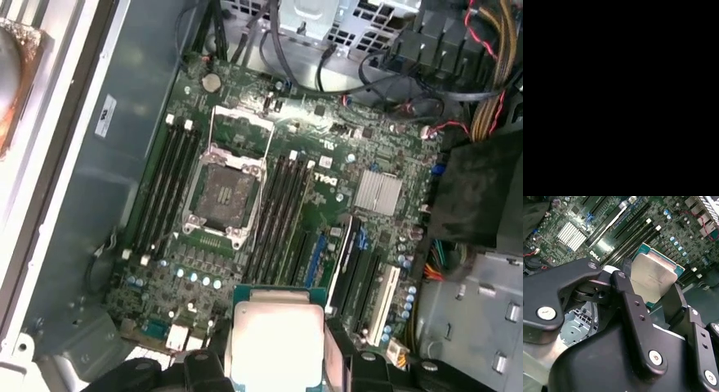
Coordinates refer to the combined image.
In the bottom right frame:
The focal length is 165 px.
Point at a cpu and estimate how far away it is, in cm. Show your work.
Pixel: (655, 278)
Edge pixels: (631, 264), (668, 288)
Size in the image = √((668 - 631)² + (288 - 264)²) = 44 px
Real size ≈ 4.1 cm
Distance = focal length · real size / size in the image = 165 · 4.1 / 44 = 15.4 cm
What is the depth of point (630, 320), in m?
0.07
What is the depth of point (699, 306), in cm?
31.1
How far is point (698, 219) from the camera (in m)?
0.28
